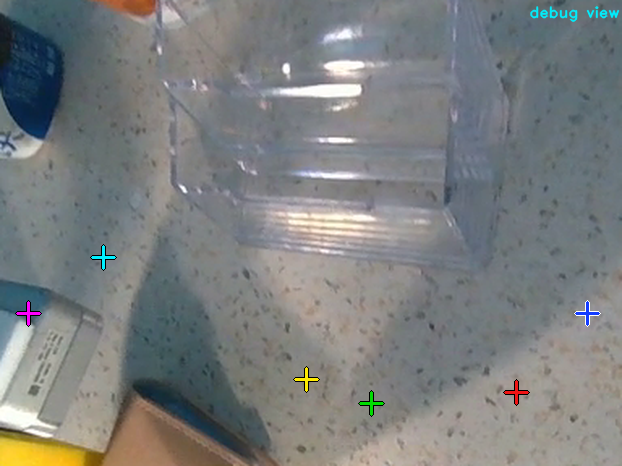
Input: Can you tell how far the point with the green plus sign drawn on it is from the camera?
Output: The depth is 233 mm.
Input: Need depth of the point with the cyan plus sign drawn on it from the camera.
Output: About 306 mm.
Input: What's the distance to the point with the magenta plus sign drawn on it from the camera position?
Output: Roughly 191 mm.
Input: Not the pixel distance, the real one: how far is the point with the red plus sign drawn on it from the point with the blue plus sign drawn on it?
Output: Straight line: 35 mm.
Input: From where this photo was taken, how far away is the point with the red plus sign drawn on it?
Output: About 208 mm from the camera.
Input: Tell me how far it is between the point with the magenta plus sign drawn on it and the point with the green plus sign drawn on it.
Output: It's about 123 mm.
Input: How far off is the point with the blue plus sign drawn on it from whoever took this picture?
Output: The depth is 200 mm.
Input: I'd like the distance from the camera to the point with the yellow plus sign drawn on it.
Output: 247 mm, roughly.
